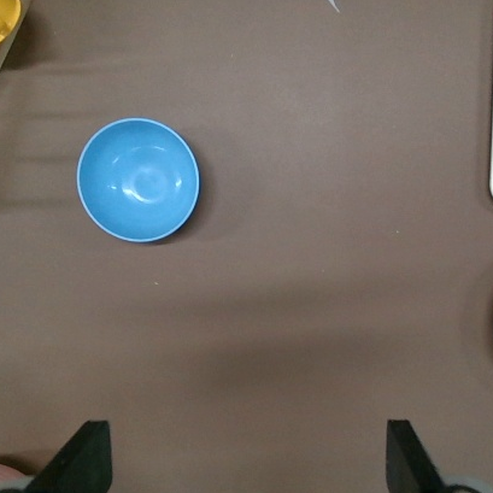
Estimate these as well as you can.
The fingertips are 41.2 centimeters off the table.
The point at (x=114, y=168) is 2.3 centimeters above the table.
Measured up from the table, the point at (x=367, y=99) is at 0.0 centimeters.
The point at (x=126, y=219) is 2.2 centimeters above the table.
